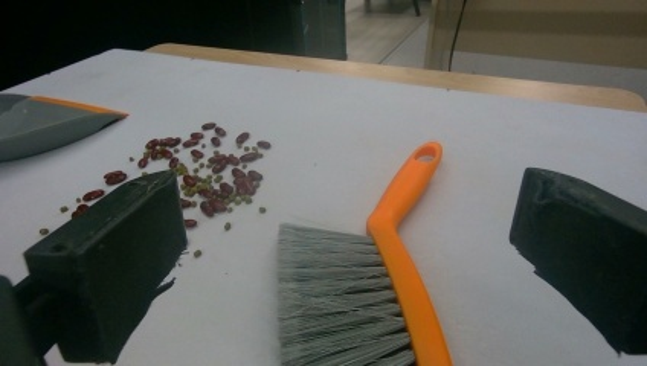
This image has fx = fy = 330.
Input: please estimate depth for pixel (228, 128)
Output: 0.354 m
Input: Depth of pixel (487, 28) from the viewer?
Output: 1.313 m
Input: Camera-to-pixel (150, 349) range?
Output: 0.176 m
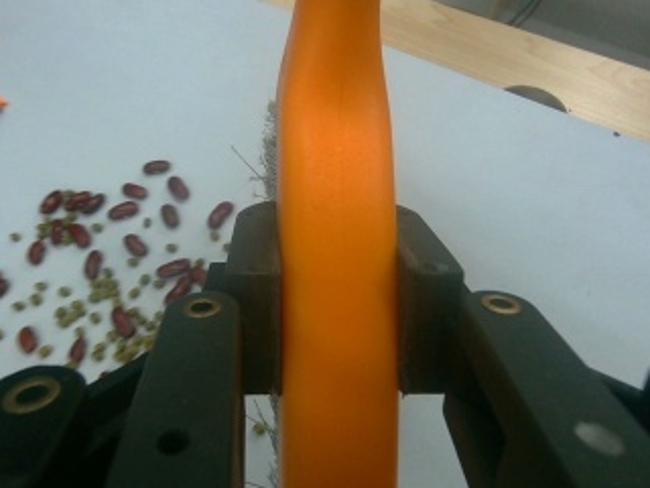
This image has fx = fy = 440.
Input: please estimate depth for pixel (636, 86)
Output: 0.328 m
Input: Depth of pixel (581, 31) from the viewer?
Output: 1.273 m
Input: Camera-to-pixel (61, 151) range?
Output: 0.251 m
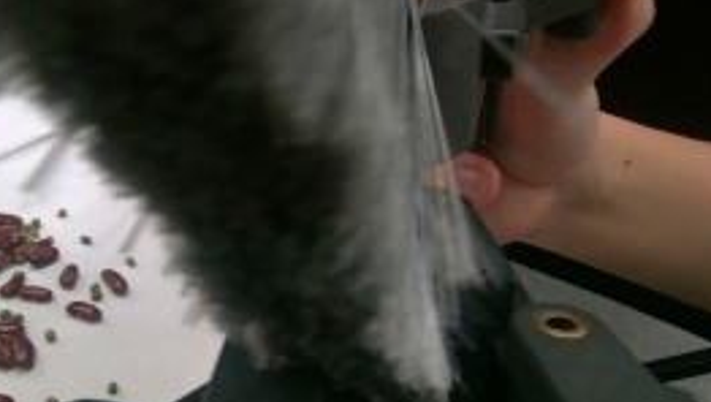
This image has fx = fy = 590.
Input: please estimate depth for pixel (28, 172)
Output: 0.344 m
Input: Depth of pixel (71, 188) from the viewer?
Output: 0.342 m
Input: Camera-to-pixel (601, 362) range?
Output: 0.067 m
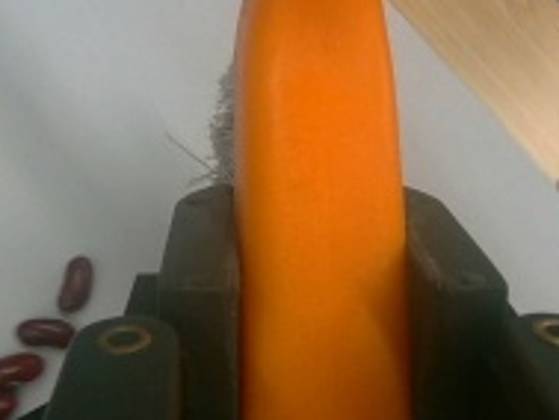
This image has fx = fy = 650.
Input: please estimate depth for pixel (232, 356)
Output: 0.076 m
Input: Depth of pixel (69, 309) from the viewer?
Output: 0.167 m
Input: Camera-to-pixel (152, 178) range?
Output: 0.189 m
